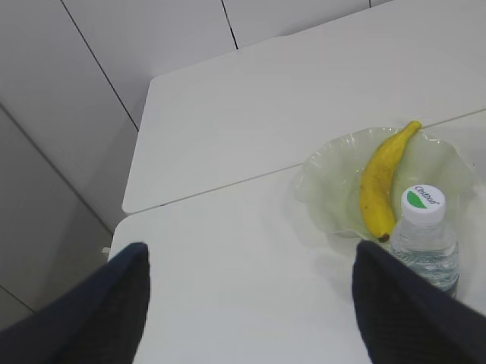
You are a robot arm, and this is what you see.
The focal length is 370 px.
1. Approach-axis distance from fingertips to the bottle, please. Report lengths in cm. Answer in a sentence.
For the fingertips to be even with the bottle, the arm must advance 17.3 centimetres.
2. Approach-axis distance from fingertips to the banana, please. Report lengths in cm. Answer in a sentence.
For the fingertips to be even with the banana, the arm must advance 37.7 centimetres.
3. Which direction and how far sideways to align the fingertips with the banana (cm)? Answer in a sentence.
The left-right offset of the banana with respect to the end effector is 17.8 centimetres to the right.
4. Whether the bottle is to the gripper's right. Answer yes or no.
yes
